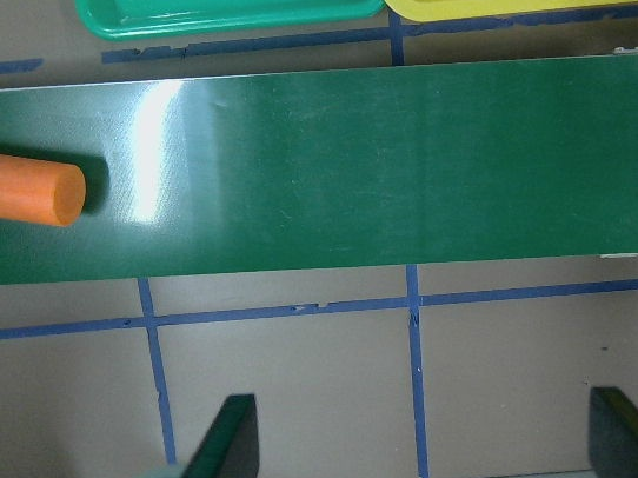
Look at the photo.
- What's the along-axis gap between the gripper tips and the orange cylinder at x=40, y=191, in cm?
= 23.4
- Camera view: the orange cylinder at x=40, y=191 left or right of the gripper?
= left
